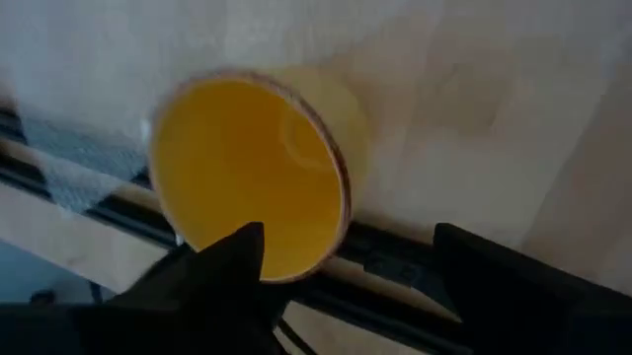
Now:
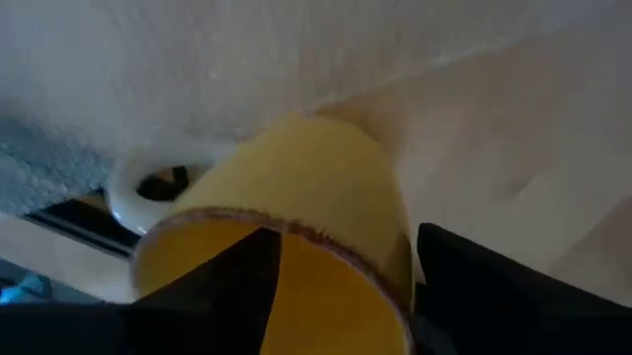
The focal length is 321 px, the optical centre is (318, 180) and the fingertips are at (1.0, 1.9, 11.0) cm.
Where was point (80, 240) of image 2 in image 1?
[128, 231]
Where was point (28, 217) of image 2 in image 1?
[89, 213]
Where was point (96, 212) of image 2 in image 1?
[148, 211]
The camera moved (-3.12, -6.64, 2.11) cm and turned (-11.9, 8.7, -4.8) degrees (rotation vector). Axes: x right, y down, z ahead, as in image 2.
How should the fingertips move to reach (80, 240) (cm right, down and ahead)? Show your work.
Same point in image 1: (128, 231)
Lens distortion: small
With the camera's turn undone = (128, 231) rotated by (11.9, -8.7, 4.8) degrees = (55, 146)
Shift in y = 146 - 240 = -94 px
Pixels from centre = 146 - 180 = -34 px
Depth = (focal length · move down - pixels from centre · move ahead) / shift = (321 · (-6.64) - (-34) · 2.11) / (-94) = (-2131.44 - (-71.74)) / (-94) = -2059.7 / (-94) = 21.9 cm
Right of the camera ≈ -16.5 cm
Down from the camera ≈ 4.1 cm
From the fingertips = (right, down, depth) - fingertips = (-16.5, 4.1, 21.9) - (1.0, 1.9, 11.0) = (-17.5, 2.2, 10.9) cm
Would closing now pinch that exact spot? no
